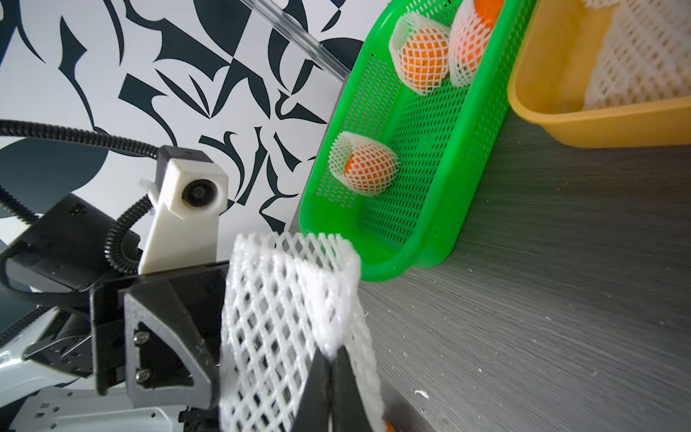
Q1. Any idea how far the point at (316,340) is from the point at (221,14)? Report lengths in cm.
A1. ~77.5 cm

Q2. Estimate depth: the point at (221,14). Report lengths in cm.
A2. I'd say 60.1 cm.

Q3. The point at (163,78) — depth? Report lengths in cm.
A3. 56.8 cm from the camera.

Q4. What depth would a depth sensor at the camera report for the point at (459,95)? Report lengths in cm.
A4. That's 32.5 cm.

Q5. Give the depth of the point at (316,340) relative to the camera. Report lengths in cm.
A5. Estimated at 8.8 cm.

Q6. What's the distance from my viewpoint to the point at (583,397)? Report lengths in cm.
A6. Around 15.9 cm.

